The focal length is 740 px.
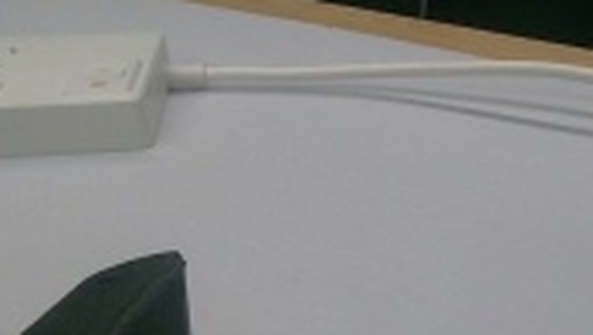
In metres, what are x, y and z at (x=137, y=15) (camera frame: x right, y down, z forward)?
(-0.103, -0.100, 0.521)

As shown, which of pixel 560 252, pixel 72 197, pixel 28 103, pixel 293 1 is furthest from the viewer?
pixel 293 1

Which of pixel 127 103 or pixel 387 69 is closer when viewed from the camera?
pixel 127 103

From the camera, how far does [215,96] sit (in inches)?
15.55

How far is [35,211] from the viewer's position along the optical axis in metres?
0.304

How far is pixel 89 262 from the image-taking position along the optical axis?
0.887 feet

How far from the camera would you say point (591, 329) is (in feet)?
0.726

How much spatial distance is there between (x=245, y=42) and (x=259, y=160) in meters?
0.158

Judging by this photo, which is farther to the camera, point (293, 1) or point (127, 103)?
point (293, 1)

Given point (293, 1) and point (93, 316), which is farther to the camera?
point (293, 1)

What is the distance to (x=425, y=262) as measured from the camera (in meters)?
0.258

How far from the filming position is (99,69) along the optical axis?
36.1 cm

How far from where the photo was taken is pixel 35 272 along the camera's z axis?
26.7cm

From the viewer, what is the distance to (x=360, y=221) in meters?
0.284

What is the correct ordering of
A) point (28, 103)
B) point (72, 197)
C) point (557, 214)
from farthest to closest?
1. point (28, 103)
2. point (72, 197)
3. point (557, 214)

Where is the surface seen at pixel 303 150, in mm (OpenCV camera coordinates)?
(4, -7, 338)

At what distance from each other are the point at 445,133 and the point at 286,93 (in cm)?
9.3

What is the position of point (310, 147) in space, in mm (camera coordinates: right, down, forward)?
(7, -9, 342)

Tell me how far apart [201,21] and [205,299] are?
0.295 meters

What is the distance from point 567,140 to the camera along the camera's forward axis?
1.100 feet

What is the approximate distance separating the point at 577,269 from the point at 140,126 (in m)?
0.198

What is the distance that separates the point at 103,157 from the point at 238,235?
92 mm

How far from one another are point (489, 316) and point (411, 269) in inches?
1.39
